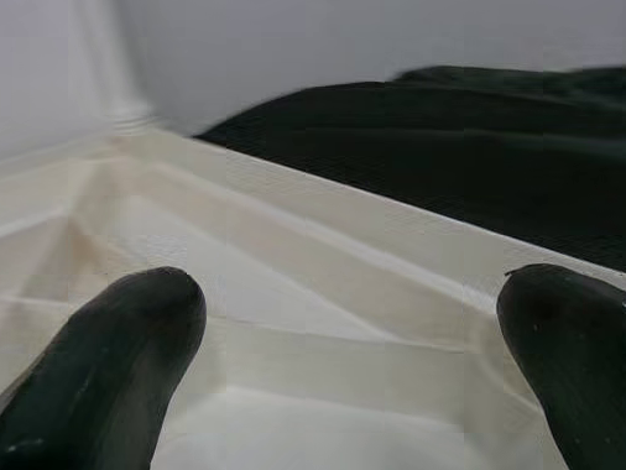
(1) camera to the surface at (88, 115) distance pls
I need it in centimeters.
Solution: 44.1 centimeters
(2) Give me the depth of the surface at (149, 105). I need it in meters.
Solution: 0.452 meters
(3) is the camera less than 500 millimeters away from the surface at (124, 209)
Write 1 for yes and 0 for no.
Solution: 1
